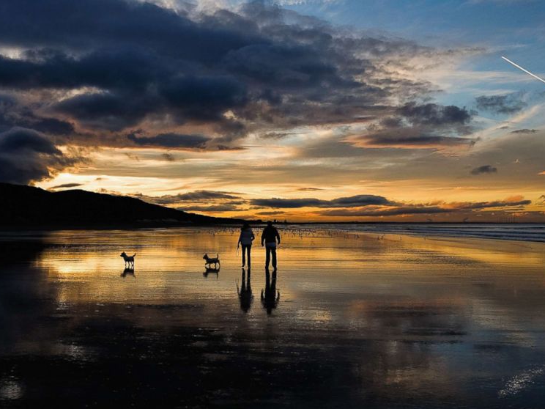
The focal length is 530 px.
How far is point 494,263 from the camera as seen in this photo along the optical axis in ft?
91.3

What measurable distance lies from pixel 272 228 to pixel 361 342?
13721 millimetres

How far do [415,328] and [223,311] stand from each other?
4.58m

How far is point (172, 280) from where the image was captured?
19.3 m

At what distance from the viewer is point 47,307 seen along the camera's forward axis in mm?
13357

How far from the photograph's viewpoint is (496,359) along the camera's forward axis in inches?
328

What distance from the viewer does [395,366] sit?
7.93 metres

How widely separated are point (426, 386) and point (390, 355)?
1593 mm

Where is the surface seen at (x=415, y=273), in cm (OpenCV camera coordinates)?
(603, 292, 2225)

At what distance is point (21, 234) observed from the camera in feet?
220

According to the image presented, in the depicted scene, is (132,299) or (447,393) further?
(132,299)

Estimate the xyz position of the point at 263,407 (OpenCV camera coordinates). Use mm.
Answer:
(-106, 2408, 6339)

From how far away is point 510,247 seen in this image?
45453 mm

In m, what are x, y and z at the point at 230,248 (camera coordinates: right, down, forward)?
(-3.23, 3.37, 41.38)

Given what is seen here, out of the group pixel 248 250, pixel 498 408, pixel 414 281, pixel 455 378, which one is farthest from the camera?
pixel 248 250

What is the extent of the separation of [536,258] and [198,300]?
24.7 metres

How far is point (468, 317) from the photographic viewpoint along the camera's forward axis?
12035mm

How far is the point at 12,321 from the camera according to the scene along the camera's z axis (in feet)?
37.9

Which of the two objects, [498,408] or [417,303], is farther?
[417,303]

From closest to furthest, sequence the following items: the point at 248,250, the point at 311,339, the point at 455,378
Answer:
1. the point at 455,378
2. the point at 311,339
3. the point at 248,250

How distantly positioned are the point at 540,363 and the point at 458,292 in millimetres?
8287

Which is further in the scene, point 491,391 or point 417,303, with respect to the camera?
point 417,303

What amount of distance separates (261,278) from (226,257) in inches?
439
